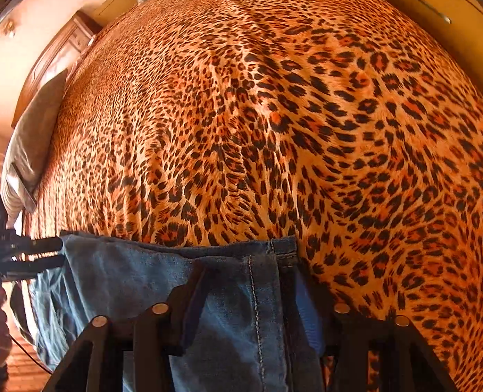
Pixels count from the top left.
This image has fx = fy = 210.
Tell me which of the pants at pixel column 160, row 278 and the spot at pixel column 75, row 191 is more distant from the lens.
spot at pixel column 75, row 191
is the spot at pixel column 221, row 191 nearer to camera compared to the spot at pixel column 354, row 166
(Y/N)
N
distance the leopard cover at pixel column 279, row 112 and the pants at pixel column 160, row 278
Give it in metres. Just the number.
0.143
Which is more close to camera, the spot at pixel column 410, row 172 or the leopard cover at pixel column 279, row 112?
spot at pixel column 410, row 172
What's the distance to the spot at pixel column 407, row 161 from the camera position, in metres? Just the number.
0.109
